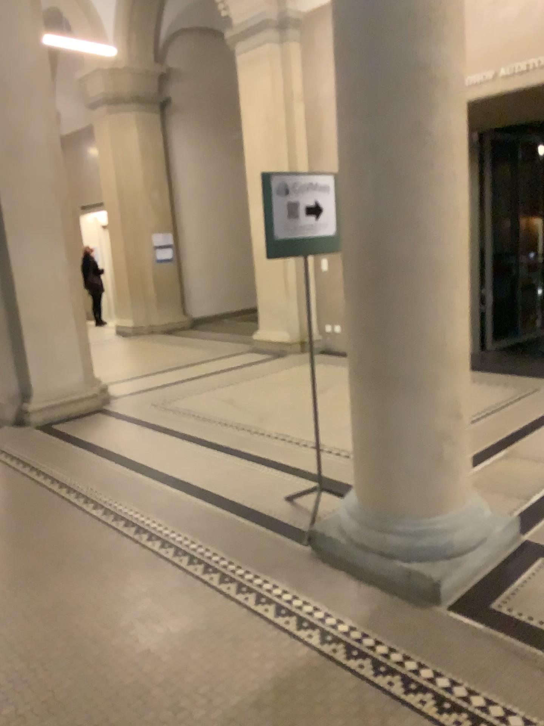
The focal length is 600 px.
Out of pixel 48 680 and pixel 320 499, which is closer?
pixel 48 680

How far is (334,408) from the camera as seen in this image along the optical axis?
194 inches

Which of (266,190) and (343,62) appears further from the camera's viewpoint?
(266,190)

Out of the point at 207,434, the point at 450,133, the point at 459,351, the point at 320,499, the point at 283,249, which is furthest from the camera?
the point at 207,434

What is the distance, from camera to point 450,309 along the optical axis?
2.45 m

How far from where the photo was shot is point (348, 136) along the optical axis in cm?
239

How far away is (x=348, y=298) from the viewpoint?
2.57 meters

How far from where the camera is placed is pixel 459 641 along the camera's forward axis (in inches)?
86.1

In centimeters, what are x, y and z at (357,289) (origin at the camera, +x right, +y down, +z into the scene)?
(36, -28, 252)

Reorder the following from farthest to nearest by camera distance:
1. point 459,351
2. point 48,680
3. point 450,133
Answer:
point 459,351
point 450,133
point 48,680

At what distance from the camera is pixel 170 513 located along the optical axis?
11.3 ft

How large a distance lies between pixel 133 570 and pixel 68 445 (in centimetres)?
217

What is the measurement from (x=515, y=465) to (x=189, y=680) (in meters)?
2.48

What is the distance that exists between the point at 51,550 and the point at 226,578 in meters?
1.02

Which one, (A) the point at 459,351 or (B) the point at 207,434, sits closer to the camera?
(A) the point at 459,351

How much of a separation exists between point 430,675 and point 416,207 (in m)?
1.69

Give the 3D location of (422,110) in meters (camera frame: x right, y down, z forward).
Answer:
(0.57, -0.93, 2.27)

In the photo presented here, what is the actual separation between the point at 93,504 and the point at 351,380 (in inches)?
76.0

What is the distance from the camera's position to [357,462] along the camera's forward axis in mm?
2699

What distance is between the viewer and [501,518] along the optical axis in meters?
2.75

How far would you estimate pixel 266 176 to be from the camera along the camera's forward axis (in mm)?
2838

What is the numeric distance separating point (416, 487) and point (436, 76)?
165 centimetres

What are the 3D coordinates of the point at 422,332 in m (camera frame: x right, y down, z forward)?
(0.62, -0.09, 2.44)
